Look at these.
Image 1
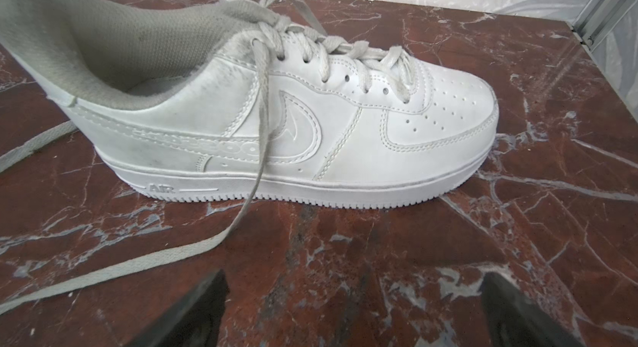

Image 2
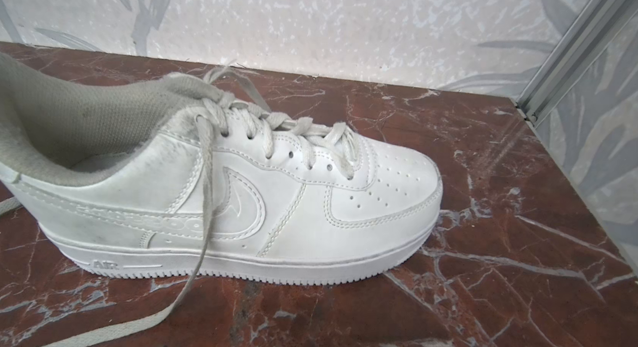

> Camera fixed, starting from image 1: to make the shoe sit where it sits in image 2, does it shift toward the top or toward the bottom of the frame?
toward the bottom
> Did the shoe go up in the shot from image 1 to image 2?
no
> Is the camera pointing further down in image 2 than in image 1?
no
